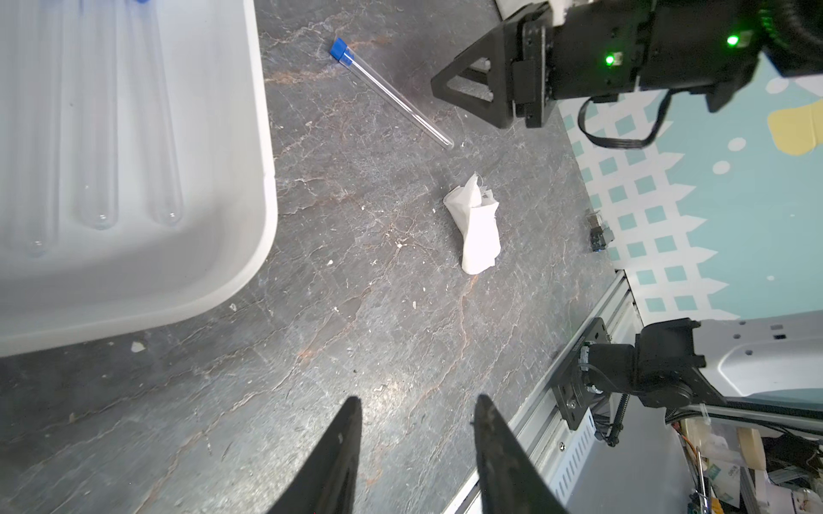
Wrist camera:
The planar move that aligns the end effector with the test tube at x=341, y=52 is 70 millimetres left and 122 millimetres up.
For the tool tip to get to the white tray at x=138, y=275, move it 150 millimetres left, 6 millimetres up and 71 millimetres forward.
Depth-wise, along the approach, the test tube at x=341, y=52 lies in front of the fingers by 264 millimetres.
